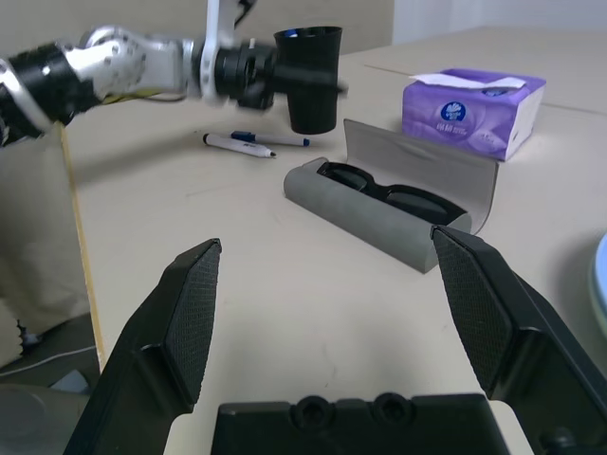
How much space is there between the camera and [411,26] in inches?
60.98

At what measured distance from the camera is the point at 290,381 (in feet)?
0.625

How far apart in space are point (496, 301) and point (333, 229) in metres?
0.221

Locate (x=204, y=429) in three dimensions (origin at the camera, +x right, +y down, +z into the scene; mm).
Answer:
(-43, 94, 172)

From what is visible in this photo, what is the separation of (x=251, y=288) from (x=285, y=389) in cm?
8.2

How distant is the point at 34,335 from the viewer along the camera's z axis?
1.195 meters

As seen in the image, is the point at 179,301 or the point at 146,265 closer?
the point at 179,301

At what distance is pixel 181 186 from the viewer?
15.59 inches

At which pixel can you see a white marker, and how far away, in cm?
(242,146), 45.7 cm

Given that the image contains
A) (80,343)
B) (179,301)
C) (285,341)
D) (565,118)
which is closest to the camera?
(179,301)

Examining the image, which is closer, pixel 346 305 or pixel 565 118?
pixel 346 305

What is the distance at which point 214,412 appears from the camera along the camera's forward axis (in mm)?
179

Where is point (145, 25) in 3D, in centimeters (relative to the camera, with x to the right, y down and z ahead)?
(-44.5, -59.1, 107.8)

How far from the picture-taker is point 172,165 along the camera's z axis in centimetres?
44.4

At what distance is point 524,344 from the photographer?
0.257 feet

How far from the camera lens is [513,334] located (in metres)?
0.078

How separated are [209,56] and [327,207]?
173mm

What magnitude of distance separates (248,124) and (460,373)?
45.2 cm
